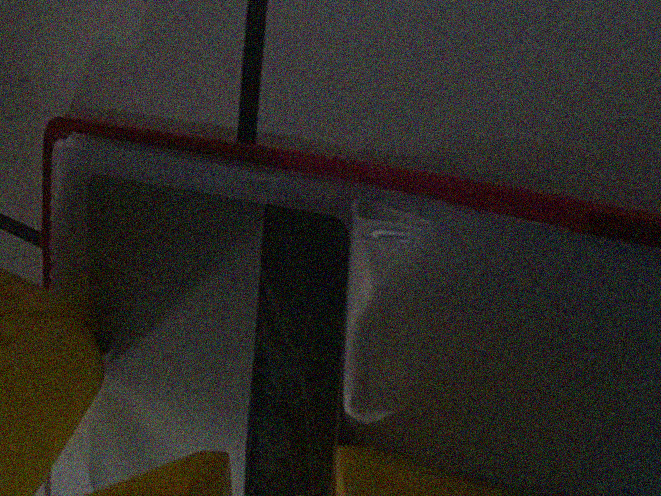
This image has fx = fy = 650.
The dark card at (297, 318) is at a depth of 0.094 metres.
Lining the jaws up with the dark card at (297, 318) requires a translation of 0.003 metres right and 0.021 metres up.
